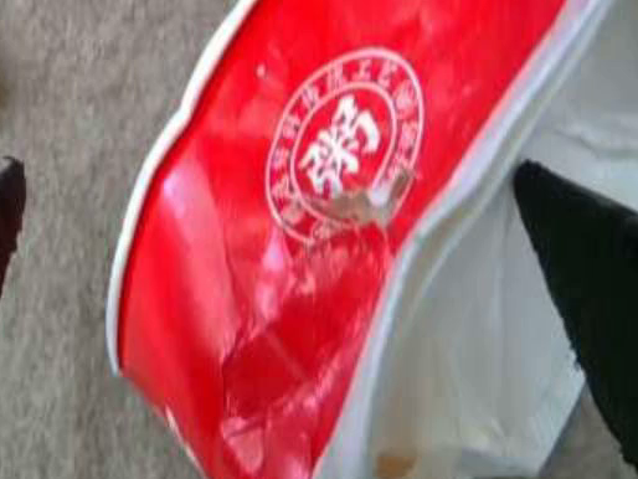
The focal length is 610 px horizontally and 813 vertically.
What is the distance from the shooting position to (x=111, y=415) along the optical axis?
19.0cm

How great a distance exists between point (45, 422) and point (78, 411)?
1.4 cm

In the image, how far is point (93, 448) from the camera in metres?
0.191

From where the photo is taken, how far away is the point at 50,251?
0.672 feet

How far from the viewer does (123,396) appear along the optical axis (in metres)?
0.190

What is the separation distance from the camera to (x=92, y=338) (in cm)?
19.6

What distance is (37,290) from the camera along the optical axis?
0.673 feet

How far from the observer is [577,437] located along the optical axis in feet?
0.498

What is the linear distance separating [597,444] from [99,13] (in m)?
0.184

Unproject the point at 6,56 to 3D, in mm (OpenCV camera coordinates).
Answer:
(-125, -55, 223)

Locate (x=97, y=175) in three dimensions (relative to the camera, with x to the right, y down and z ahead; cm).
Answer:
(-7.8, -1.7, 20.3)

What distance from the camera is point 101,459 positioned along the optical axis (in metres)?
0.190

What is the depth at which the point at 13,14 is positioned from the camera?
8.89 inches

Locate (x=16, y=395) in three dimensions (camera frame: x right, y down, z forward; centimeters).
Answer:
(-10.7, 4.2, 20.2)
